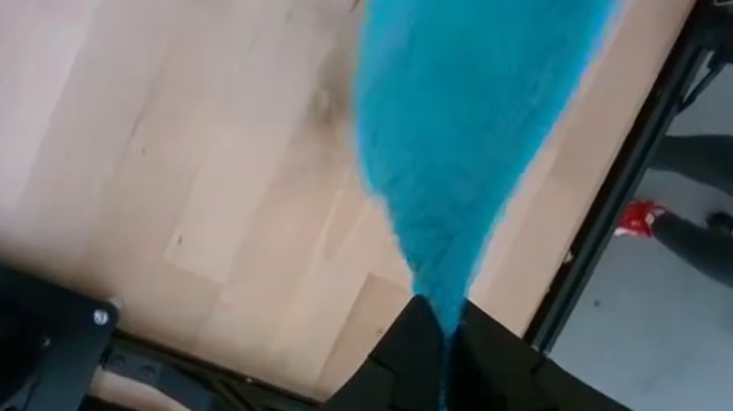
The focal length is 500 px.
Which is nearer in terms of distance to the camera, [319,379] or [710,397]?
[319,379]

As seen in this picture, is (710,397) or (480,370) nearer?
(480,370)

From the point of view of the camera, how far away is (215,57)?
342 millimetres

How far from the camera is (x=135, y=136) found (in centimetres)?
34.1

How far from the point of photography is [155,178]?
346mm

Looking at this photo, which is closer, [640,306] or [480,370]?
[480,370]

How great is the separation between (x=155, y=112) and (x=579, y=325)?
4.108ft

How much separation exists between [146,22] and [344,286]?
0.730 ft

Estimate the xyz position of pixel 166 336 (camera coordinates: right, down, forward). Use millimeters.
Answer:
(-144, 94, 360)

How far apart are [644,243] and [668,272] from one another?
12.1 centimetres

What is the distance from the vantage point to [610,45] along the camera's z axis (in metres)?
0.384

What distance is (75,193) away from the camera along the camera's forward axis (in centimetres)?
33.9

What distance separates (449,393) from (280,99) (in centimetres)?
29.6

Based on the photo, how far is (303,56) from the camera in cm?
35.0

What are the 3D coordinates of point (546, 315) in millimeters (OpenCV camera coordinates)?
(149, 91, 403)

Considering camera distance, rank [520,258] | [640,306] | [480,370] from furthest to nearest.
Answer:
[640,306], [520,258], [480,370]

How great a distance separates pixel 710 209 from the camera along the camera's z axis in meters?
1.278

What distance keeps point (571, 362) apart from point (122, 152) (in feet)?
4.238

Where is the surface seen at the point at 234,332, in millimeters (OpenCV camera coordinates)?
(-97, 94, 368)

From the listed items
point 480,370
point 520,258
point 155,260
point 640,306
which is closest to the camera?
point 480,370

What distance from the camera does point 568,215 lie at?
1.306 feet

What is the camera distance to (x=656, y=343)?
1.341 meters

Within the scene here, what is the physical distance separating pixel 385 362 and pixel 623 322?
4.785ft
